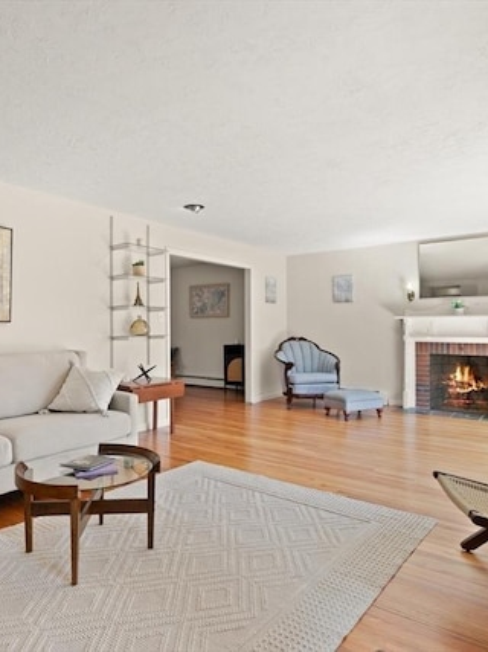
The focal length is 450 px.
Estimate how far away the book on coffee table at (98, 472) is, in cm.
221.3
